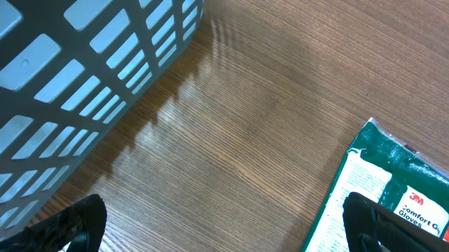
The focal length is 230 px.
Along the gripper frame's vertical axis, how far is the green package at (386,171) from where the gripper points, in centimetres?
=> 8.7 centimetres down
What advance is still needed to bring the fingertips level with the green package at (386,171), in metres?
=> 0.137 metres
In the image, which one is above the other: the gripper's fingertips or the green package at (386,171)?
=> the green package at (386,171)
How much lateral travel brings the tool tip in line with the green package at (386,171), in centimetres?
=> 18.3 centimetres to the right
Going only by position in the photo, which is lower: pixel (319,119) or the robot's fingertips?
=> the robot's fingertips
